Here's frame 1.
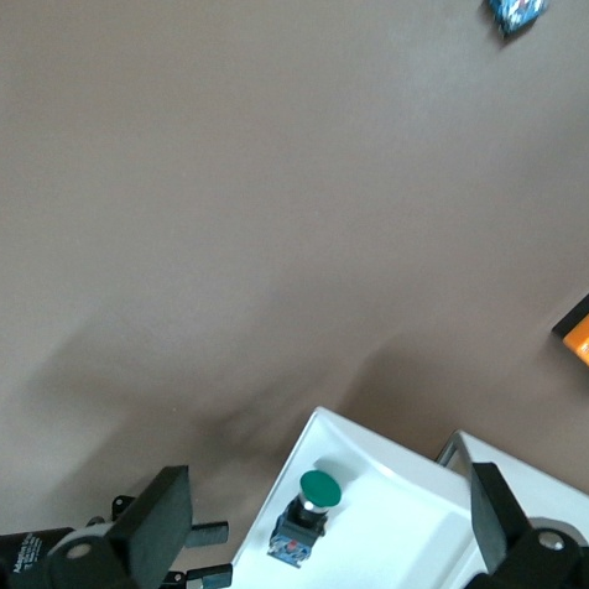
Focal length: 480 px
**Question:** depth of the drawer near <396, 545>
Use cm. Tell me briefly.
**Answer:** 43.2 cm, roughly.

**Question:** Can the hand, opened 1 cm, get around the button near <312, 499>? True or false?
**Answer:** false

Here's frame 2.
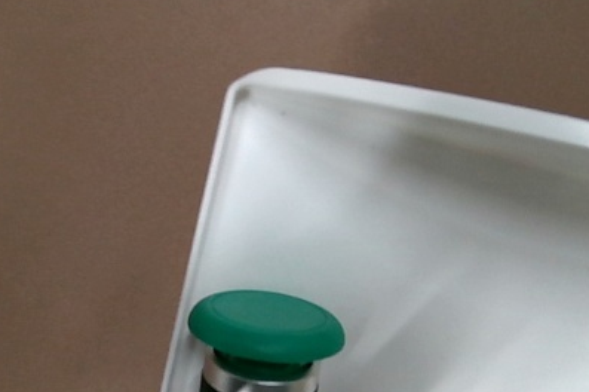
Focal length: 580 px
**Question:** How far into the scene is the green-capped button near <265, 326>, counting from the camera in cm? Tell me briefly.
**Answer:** Approximately 12.9 cm.

